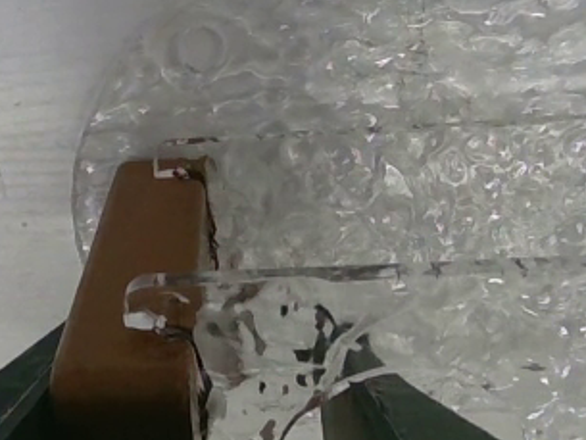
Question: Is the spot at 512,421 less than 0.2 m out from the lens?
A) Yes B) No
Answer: A)

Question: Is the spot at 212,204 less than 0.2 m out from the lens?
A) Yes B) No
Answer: A)

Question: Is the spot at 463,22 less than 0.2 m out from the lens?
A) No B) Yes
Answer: B)

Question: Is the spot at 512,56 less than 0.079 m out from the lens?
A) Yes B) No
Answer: B)

